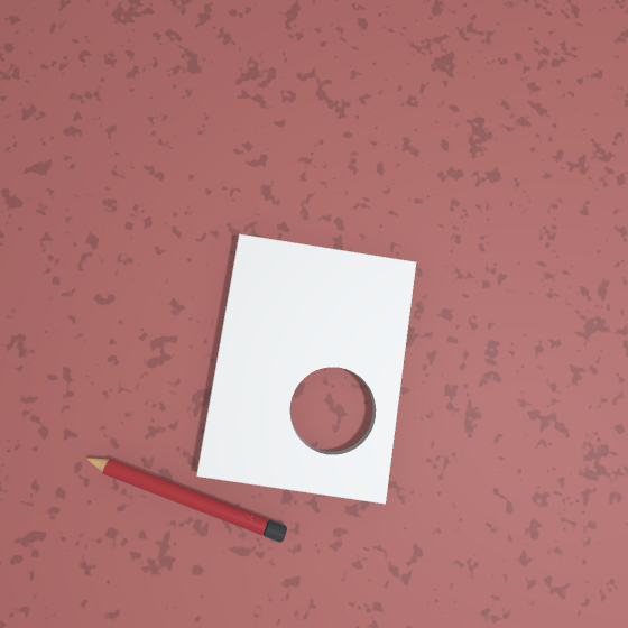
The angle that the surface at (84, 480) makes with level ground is 0 deg.
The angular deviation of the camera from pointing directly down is 7 deg.
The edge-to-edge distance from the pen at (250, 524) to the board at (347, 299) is 0.8 cm.
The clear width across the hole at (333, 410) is 4.7 cm.
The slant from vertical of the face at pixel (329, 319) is 90 deg.
